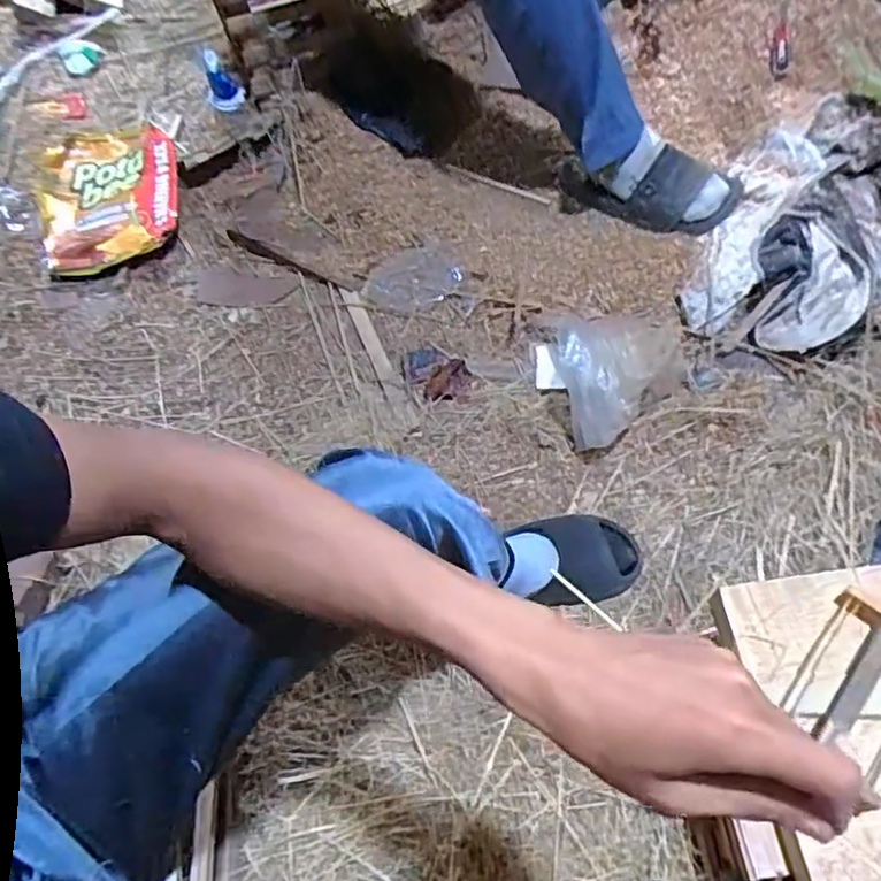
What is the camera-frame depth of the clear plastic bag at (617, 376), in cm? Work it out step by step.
Opposite edges: (553, 362), (686, 362)
True size parallel to the image plane ≈ 18.0 cm
Size in pixels = 686 − 553 = 133 px
Focal length ≈ 680 px
Depth = focal length × true size ÷ size in pixels = 680 × 18.0 ÷ 133 = 92.0 cm
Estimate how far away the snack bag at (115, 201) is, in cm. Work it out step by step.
Opposite edges: (94, 132), (94, 275)
True size parallel to the image plane ≈ 23.2 cm
Size in pixels = 275 − 132 = 143 px
Depth = focal length × true size ÷ size in pixels = 680 × 23.2 ÷ 143 = 110.3 cm
